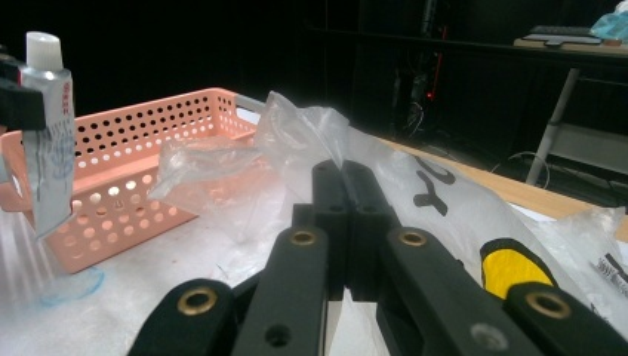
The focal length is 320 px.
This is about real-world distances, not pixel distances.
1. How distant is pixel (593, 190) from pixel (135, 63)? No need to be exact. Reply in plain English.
Estimated: 2.1 metres.
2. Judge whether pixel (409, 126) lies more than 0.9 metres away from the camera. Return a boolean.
true
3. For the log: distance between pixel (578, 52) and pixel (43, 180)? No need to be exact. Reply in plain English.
Approximately 1.1 metres.
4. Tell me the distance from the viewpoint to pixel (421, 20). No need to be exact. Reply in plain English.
It's about 1.8 metres away.
